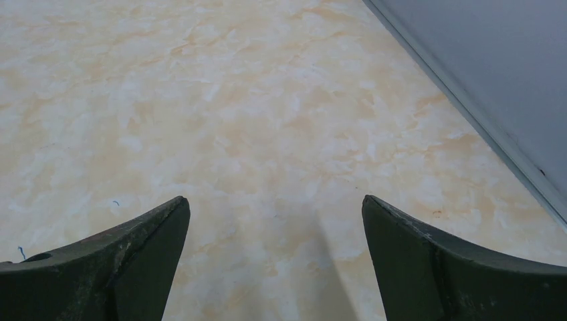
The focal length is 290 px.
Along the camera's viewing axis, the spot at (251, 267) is 19.6cm out.
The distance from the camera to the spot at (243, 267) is 19.6cm.
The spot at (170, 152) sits 24.7cm from the camera.
